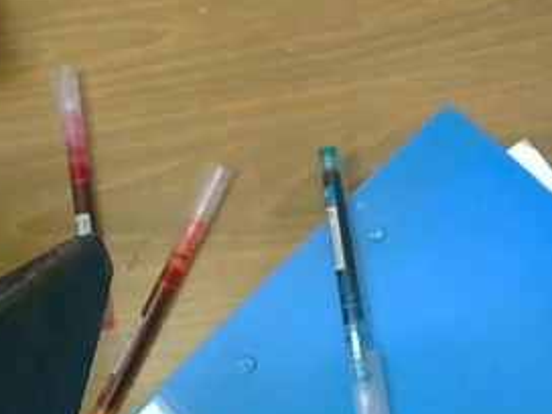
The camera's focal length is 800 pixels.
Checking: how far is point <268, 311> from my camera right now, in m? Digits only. 0.386
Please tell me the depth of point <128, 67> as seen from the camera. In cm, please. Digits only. 43.8
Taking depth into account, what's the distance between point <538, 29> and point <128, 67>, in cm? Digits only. 21.9
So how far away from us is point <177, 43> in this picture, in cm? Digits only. 43.5
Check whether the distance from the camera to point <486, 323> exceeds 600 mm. no
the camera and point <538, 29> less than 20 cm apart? no
